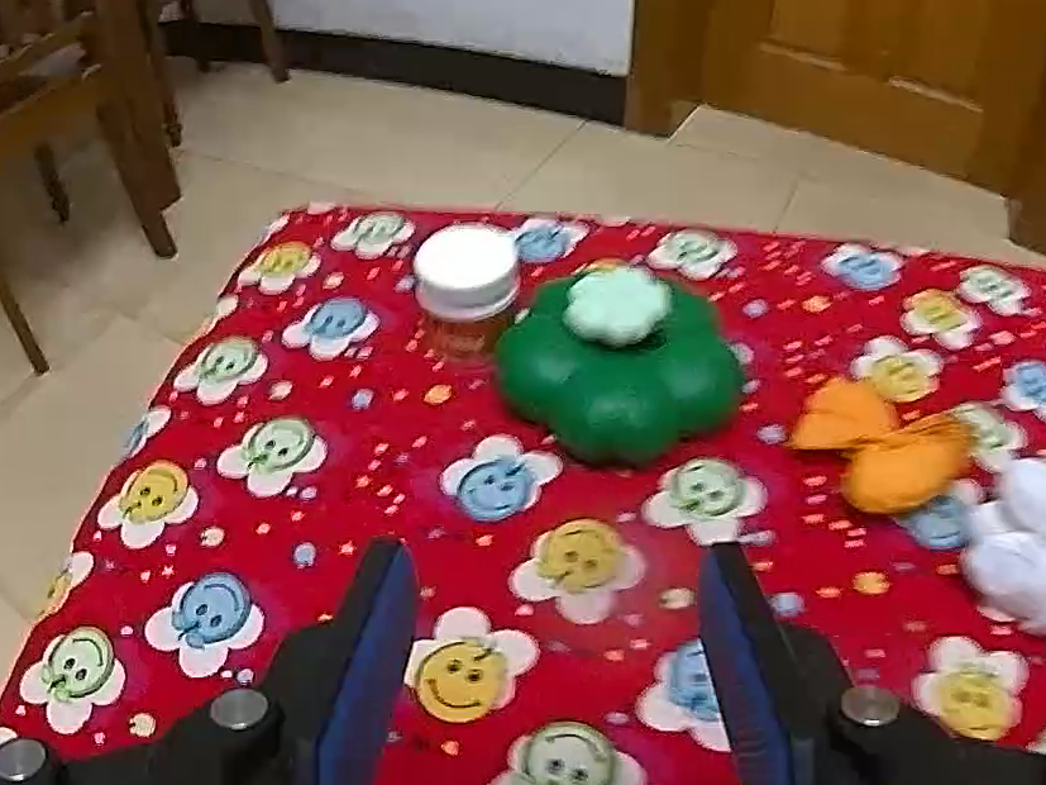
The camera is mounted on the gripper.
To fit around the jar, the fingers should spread 4 cm.
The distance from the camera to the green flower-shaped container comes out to 27 cm.
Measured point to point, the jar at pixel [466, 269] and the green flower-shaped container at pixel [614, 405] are 8 cm apart.
